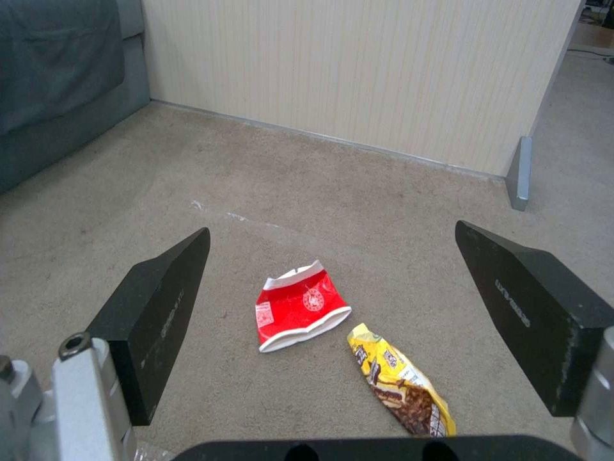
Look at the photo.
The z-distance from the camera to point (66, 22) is 75.5cm.
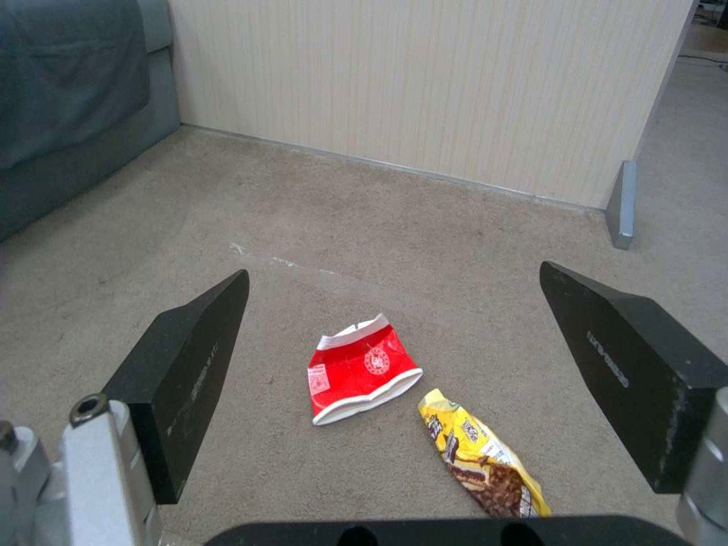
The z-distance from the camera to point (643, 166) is 121.5cm.
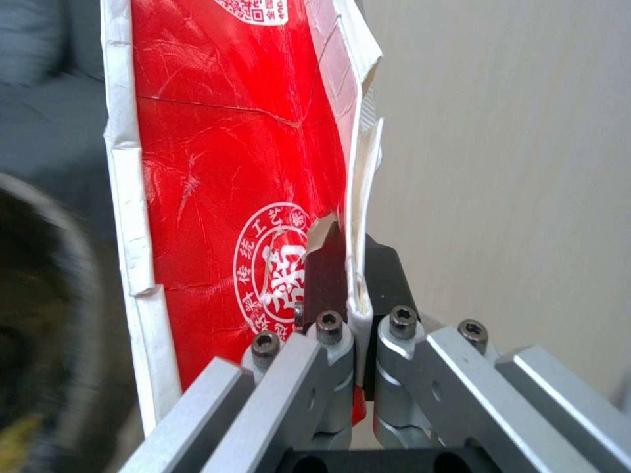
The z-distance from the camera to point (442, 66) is 62.8cm.
